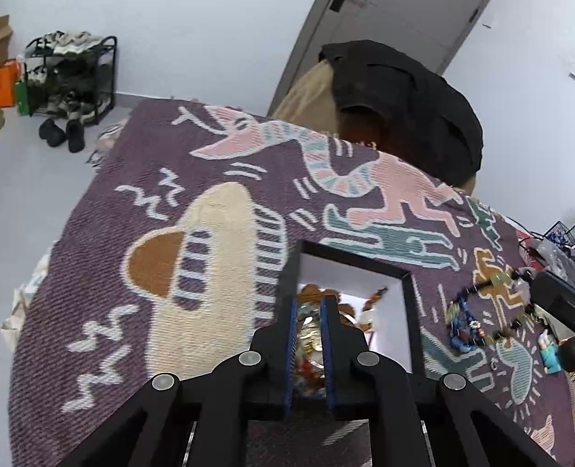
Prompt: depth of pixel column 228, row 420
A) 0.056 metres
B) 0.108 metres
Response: A)

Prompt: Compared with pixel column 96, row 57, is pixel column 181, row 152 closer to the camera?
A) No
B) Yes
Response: B)

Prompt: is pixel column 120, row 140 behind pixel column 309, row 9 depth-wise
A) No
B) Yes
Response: A)

